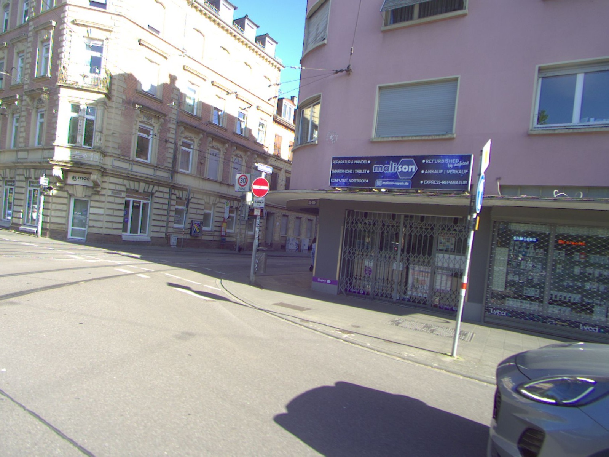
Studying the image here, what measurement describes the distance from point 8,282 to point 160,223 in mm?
16809

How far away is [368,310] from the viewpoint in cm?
958

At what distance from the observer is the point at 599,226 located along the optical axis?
27.6 ft

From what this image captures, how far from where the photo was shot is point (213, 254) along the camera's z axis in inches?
896

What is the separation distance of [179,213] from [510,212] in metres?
21.5

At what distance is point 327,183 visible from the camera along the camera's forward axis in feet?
39.0

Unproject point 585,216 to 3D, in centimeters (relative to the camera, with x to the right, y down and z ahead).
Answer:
(606, -25, 847)

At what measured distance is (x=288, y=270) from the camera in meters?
18.0

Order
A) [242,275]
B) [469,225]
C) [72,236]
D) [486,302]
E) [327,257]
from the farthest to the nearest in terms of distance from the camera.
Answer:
[72,236] → [242,275] → [327,257] → [469,225] → [486,302]

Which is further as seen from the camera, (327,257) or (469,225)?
(327,257)

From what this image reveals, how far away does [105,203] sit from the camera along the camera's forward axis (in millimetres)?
20326

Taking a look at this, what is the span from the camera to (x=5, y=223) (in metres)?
22.5

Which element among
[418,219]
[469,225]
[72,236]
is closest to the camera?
[469,225]

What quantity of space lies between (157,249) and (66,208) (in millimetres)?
5152

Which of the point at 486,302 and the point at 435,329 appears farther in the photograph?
the point at 486,302

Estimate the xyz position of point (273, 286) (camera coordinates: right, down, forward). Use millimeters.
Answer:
(-1016, 1791, 11962)

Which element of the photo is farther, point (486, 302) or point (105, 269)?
point (105, 269)

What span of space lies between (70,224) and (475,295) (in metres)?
20.3

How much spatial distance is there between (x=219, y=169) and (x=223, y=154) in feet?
3.84

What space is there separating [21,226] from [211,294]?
18660 millimetres

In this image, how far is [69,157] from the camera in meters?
19.0

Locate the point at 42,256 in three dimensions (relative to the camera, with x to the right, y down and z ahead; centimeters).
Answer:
(-862, 87, 1190)

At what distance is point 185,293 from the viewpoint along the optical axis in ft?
28.4
